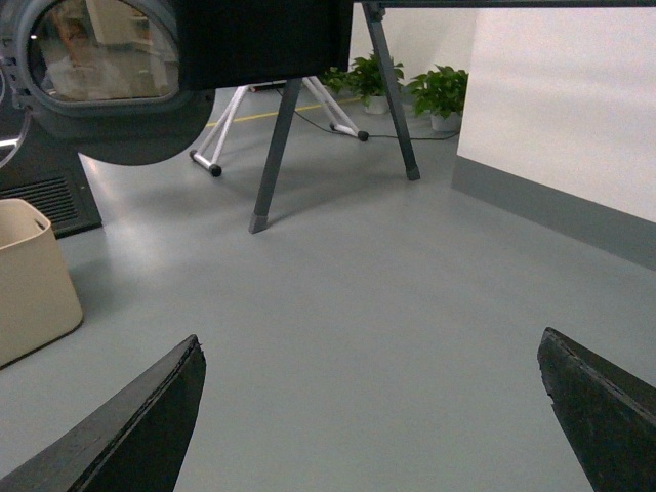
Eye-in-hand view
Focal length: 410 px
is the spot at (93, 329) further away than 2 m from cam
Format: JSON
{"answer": false}

